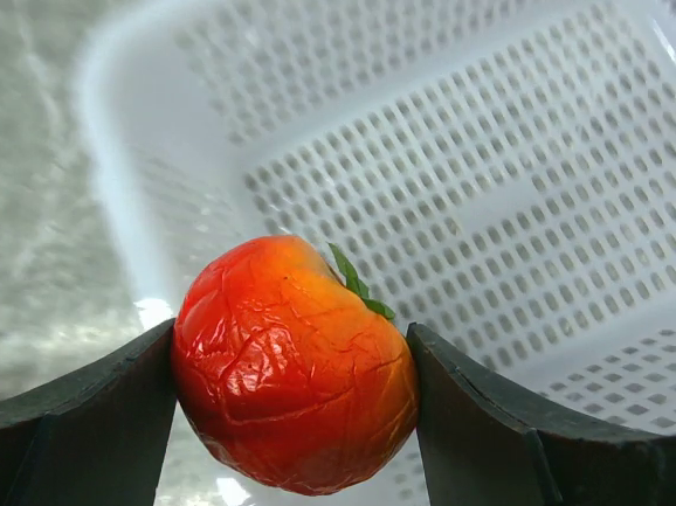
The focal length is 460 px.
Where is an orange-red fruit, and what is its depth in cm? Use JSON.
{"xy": [295, 379], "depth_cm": 11.1}
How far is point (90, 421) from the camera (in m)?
0.086
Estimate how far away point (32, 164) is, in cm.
30.5
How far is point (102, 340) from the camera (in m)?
0.283
